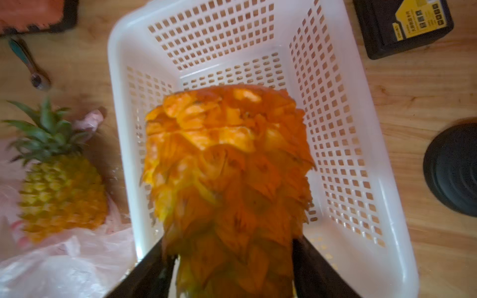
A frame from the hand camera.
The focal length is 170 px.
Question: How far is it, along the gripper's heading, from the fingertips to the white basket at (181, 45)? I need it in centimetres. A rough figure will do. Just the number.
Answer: 21

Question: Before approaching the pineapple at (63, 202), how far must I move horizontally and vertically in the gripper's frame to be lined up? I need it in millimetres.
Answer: 252 to the left; 92 down

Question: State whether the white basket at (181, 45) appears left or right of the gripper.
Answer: left

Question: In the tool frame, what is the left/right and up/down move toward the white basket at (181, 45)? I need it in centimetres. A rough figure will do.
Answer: 8 to the left; 10 up

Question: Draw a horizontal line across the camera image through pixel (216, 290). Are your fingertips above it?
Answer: Yes

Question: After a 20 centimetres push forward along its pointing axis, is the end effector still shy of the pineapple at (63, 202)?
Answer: No

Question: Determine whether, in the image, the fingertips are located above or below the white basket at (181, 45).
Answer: Below

